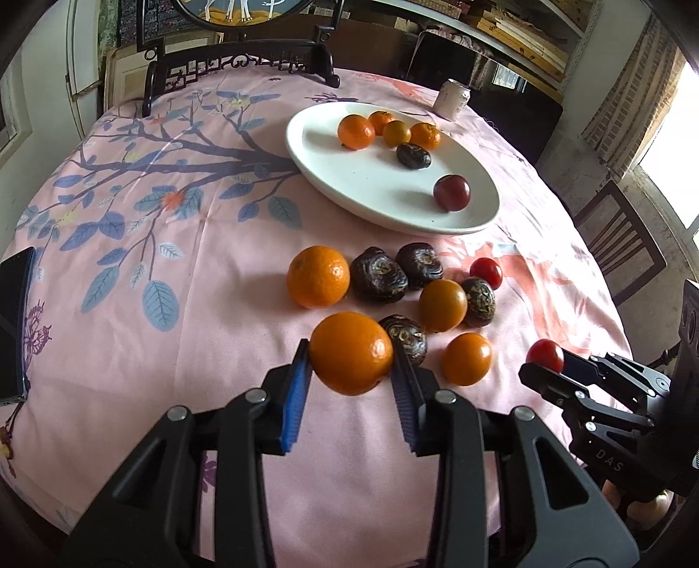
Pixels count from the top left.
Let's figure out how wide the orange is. About 0.035 metres.
